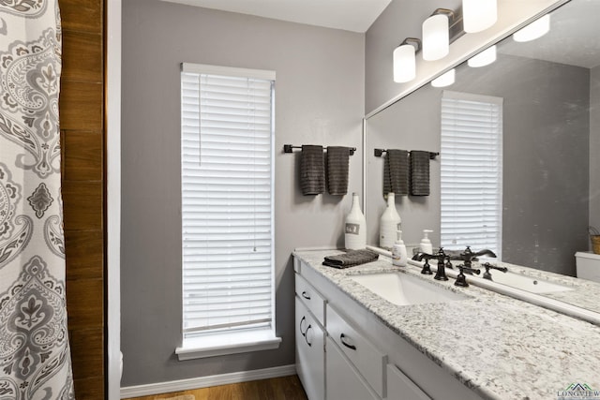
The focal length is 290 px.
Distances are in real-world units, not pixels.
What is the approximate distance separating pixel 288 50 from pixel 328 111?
1.64 feet

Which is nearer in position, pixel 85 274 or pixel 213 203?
pixel 85 274

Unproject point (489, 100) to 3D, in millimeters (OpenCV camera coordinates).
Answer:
(764, -400, 1186)

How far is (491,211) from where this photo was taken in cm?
119

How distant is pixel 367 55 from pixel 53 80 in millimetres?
1913

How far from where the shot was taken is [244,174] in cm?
202

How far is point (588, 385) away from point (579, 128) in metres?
0.72

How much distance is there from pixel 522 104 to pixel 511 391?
940 mm

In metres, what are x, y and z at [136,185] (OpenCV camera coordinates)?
(-1.01, -0.09, 1.83)

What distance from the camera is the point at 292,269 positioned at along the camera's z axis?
2.08 meters

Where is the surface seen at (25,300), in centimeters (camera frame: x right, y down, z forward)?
(-74, 27, 79)

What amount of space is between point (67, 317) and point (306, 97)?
69.9 inches

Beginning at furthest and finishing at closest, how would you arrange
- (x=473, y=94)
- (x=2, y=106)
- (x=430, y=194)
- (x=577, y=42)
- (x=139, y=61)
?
(x=139, y=61) > (x=430, y=194) > (x=473, y=94) > (x=577, y=42) > (x=2, y=106)

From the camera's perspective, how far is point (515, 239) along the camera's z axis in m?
1.10

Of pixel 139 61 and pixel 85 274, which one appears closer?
pixel 85 274

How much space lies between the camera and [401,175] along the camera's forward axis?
69.1 inches

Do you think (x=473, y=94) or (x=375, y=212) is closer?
(x=473, y=94)

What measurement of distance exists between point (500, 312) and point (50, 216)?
1.37m

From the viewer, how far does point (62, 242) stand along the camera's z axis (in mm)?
840

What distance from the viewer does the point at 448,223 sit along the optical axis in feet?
4.71

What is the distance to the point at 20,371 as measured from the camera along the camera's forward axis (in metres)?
0.78

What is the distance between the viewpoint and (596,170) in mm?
857

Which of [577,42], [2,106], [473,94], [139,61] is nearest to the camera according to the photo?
[2,106]
